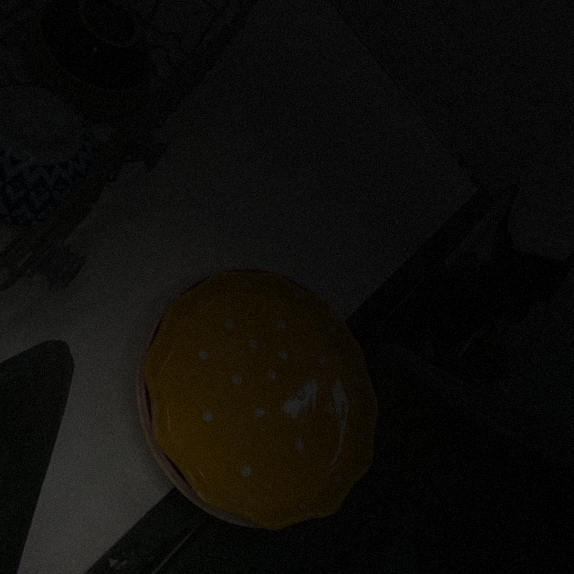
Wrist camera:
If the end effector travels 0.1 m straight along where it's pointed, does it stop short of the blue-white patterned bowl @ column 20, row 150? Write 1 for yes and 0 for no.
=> 1
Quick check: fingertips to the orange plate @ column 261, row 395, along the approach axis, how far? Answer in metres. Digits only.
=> 0.111
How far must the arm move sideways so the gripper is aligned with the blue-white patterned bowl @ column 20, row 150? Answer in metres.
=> left: 0.148
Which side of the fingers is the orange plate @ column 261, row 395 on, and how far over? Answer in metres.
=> right: 0.020
